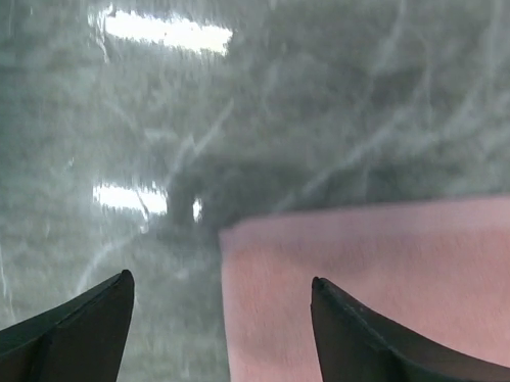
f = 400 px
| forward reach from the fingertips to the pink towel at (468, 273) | 25 mm |
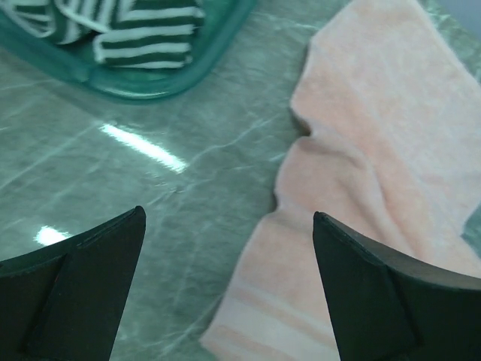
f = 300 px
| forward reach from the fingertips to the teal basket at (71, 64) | 127 mm |
